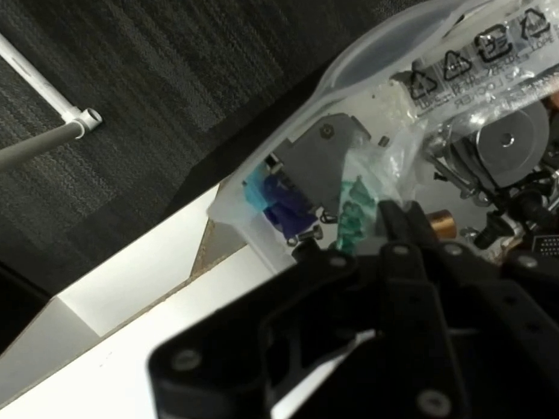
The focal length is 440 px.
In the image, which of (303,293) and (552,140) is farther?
(552,140)

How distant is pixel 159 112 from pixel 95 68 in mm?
161

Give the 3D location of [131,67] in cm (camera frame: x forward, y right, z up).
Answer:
(102.8, -32.9, 31.8)

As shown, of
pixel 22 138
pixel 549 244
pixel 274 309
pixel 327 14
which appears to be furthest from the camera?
pixel 22 138

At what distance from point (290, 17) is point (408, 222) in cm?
96.2

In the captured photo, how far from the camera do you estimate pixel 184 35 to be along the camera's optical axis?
1.009 metres

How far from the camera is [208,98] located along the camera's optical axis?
1.052 metres

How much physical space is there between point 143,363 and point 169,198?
2.655 feet

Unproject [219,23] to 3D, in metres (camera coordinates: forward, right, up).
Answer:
(1.002, -0.131, 0.415)

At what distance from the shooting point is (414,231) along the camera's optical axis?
13.7 centimetres

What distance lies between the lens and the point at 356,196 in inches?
6.50

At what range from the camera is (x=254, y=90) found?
1049 mm

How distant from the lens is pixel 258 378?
0.286ft

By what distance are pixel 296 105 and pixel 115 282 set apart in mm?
454

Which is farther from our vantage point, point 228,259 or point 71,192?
point 71,192

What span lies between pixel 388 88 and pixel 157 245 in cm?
51.9

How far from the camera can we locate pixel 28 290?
3.849 feet

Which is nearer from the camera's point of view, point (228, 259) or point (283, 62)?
point (228, 259)

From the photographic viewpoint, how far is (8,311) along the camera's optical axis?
1079 millimetres

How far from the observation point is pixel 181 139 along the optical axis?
1.080 m

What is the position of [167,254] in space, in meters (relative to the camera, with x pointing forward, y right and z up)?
(0.642, -0.156, -0.064)

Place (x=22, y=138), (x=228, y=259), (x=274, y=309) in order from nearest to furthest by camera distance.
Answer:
(x=274, y=309) < (x=228, y=259) < (x=22, y=138)

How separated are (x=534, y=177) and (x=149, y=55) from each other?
38.69 inches
